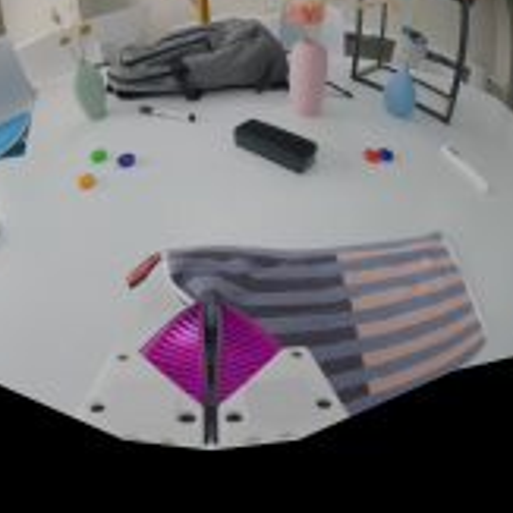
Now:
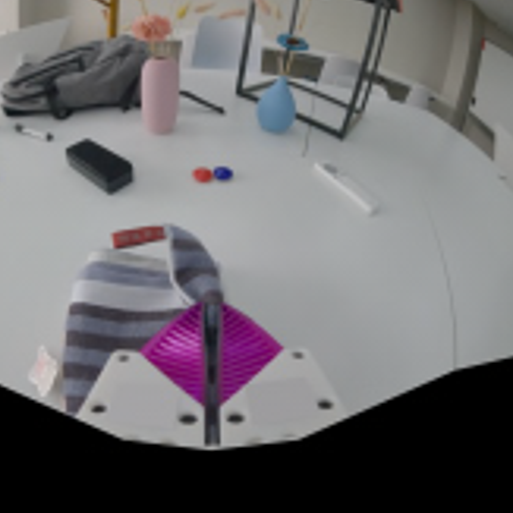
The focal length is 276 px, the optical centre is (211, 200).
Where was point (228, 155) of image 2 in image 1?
[378, 137]
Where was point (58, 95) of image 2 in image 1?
[189, 76]
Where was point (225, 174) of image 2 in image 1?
[387, 155]
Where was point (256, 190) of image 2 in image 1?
[413, 170]
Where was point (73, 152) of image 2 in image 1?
[246, 132]
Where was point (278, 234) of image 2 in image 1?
[440, 208]
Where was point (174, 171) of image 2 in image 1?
[343, 152]
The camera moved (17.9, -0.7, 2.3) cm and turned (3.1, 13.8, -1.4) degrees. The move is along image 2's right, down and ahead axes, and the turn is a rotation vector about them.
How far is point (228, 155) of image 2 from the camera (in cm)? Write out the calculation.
Match in image 1: (378, 137)
Lens distortion: too large to triangulate
Depth by eye ≈ 50.8 cm
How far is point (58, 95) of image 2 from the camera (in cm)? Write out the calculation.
Match in image 1: (189, 76)
Lens distortion: too large to triangulate
Depth by eye ≈ 54.7 cm
